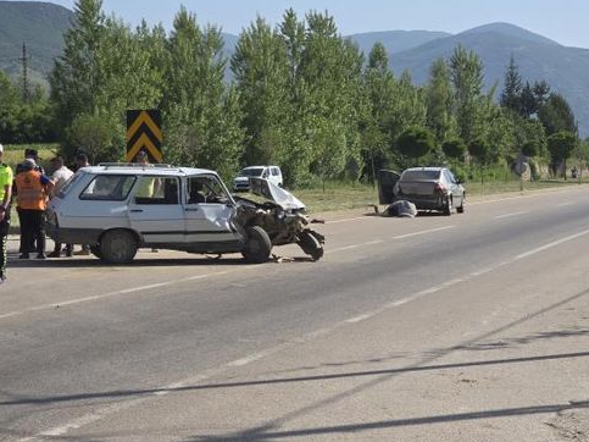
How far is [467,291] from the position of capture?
13532 millimetres

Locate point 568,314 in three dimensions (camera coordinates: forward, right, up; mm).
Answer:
(11516, 3080, -1047)

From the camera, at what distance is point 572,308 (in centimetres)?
1203

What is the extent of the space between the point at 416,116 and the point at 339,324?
6353 centimetres

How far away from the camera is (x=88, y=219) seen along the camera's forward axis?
1588 centimetres

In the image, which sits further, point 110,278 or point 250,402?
point 110,278

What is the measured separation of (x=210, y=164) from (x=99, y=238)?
36704 millimetres

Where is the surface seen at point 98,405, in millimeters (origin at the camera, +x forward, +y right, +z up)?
(6801, -1307, -1230)

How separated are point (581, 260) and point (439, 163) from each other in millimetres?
56165

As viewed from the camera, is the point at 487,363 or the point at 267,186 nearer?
the point at 487,363

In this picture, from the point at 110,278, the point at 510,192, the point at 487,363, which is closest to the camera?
the point at 487,363

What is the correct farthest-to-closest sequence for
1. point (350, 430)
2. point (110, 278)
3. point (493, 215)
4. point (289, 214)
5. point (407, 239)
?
point (493, 215) > point (407, 239) > point (289, 214) > point (110, 278) > point (350, 430)

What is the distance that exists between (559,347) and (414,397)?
2625mm

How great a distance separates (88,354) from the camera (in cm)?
863

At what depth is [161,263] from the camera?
16.6 metres

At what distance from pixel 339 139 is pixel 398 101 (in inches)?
481

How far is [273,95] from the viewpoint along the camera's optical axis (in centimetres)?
5785

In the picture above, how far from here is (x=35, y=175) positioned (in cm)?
1635

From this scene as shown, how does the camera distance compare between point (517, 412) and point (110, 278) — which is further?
point (110, 278)

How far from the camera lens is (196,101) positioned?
173 feet

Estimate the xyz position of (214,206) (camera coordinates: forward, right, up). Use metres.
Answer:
(16.24, -1.28, 0.22)

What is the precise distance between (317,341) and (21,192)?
27.3ft

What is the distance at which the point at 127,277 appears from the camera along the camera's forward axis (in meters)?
14.4
